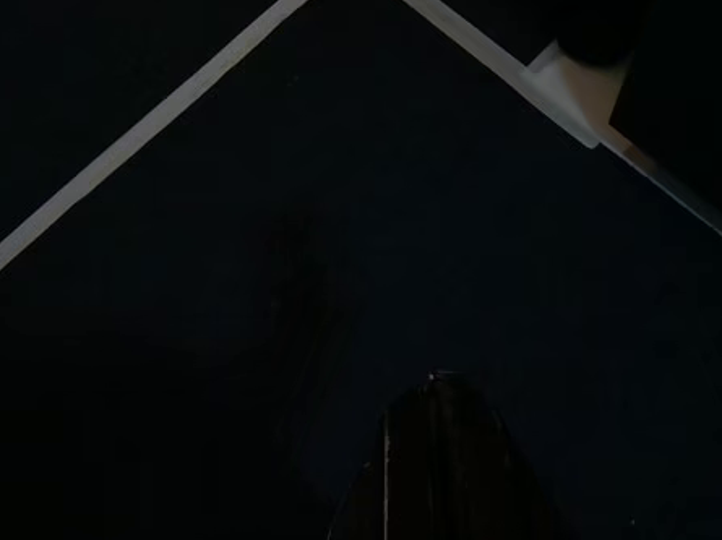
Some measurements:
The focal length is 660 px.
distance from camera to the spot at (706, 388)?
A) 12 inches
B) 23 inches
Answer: B) 23 inches
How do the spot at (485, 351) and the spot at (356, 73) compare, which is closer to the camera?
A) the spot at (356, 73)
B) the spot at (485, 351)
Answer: B) the spot at (485, 351)
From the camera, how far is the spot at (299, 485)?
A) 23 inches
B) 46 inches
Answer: A) 23 inches
